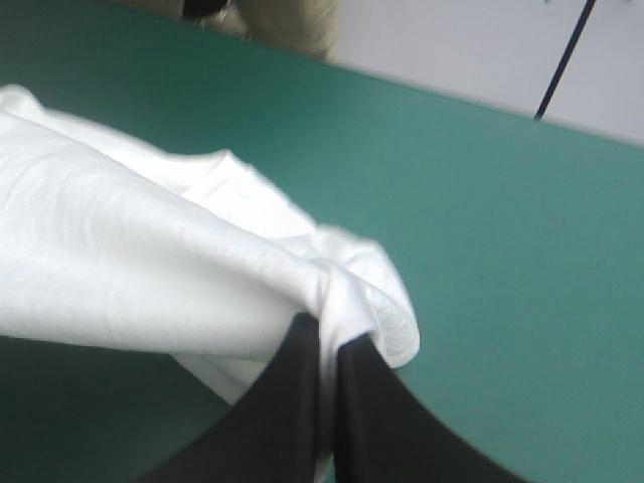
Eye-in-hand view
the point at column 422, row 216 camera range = 15.4in
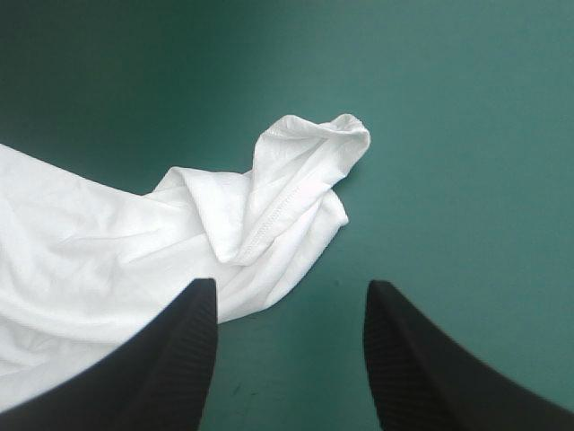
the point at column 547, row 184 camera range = 14.1in
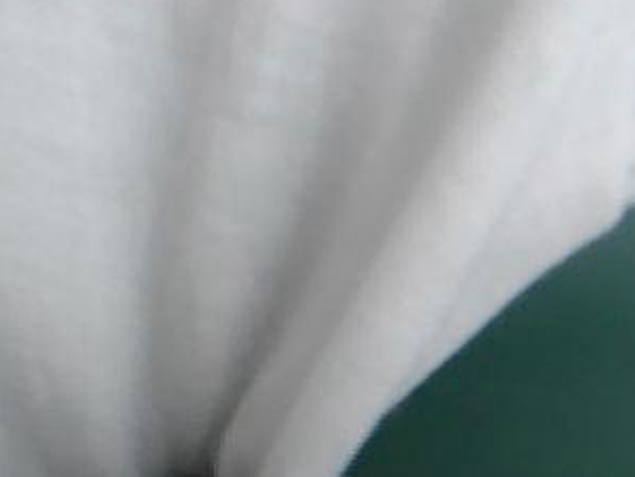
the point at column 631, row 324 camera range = 3.9in
